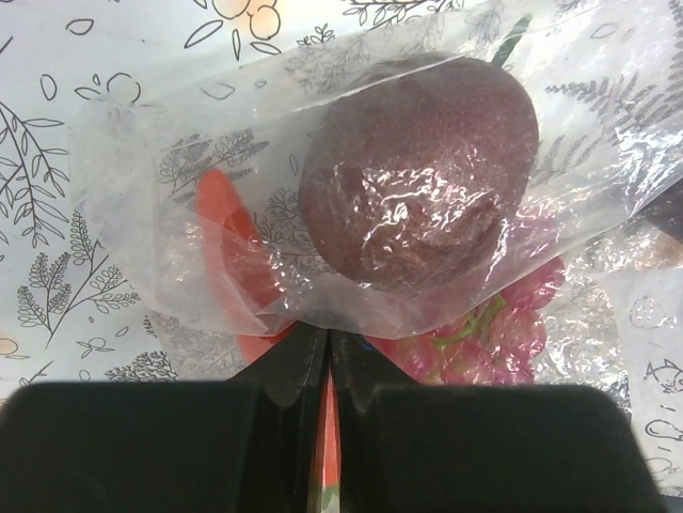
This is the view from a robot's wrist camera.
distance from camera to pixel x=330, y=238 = 10.7 centimeters
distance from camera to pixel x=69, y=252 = 13.4 centimeters
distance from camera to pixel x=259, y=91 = 11.8 centimeters
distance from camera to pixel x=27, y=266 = 13.3 centimeters
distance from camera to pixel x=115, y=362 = 16.6 centimeters
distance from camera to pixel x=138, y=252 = 13.9 centimeters
